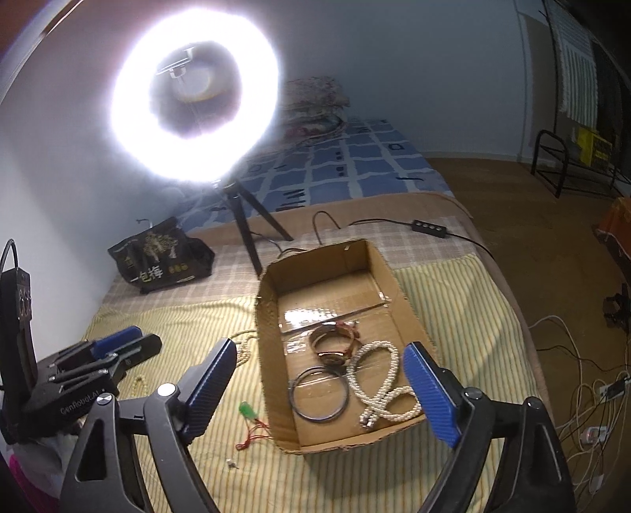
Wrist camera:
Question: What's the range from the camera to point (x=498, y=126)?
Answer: around 115.2 cm

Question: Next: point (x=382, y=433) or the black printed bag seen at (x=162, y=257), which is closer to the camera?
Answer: point (x=382, y=433)

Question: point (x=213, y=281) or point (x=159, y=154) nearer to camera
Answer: point (x=159, y=154)

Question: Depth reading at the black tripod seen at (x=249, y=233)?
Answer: around 41.8 cm

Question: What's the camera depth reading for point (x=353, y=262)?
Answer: around 37.8 cm

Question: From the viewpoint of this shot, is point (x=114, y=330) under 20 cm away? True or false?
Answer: false

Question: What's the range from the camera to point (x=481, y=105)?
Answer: around 108.1 cm

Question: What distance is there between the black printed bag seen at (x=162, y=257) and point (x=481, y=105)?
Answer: around 196.1 cm

